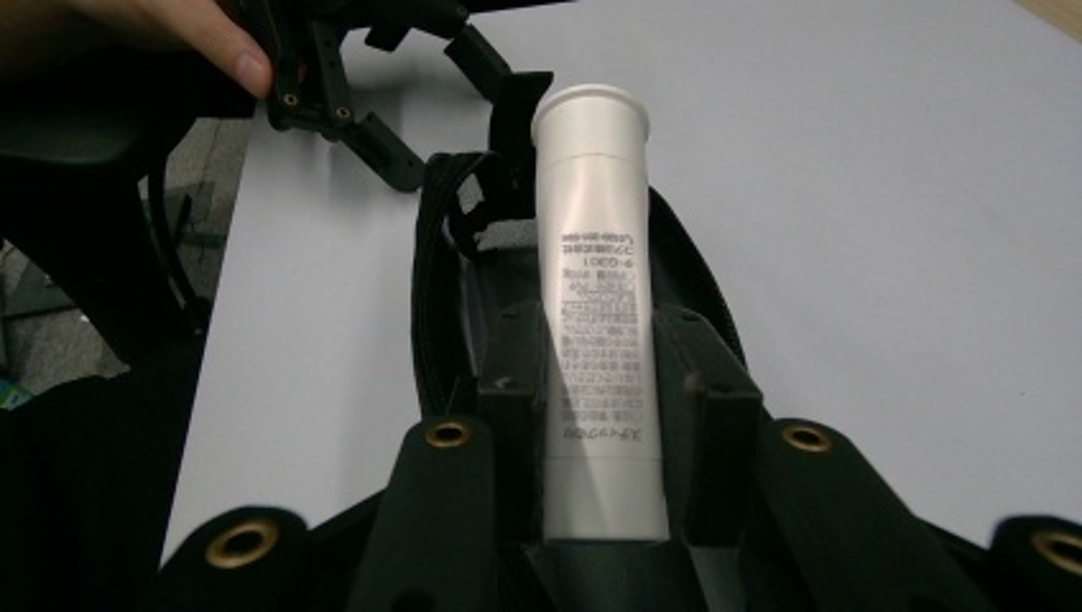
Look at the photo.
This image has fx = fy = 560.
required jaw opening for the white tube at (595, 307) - 2 cm.
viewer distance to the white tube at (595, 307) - 10 cm.
